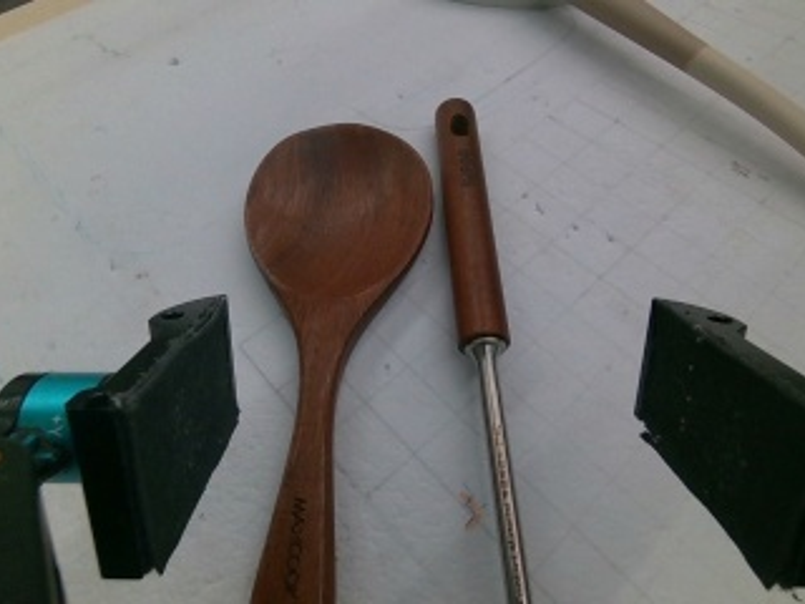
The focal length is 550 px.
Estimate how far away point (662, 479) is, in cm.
16.6
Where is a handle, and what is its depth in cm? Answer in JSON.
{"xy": [469, 225], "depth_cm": 20.0}
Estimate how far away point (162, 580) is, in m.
0.157
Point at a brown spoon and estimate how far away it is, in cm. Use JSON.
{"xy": [340, 205], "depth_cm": 22.6}
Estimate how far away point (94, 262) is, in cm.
22.1
